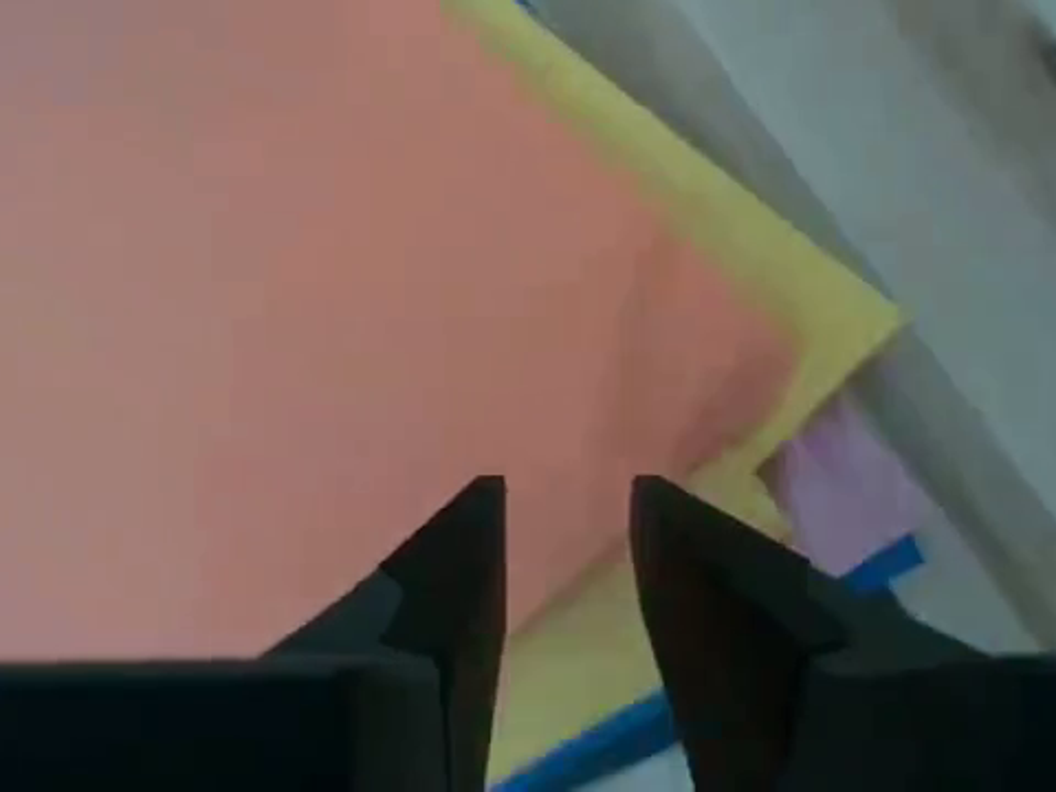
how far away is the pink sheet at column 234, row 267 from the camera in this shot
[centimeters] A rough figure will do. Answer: 17 cm
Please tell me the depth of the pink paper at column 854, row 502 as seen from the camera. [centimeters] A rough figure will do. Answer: 12 cm
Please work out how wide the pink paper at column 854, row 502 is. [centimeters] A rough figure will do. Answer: 2 cm
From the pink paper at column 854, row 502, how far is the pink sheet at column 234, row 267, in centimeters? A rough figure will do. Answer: 14 cm
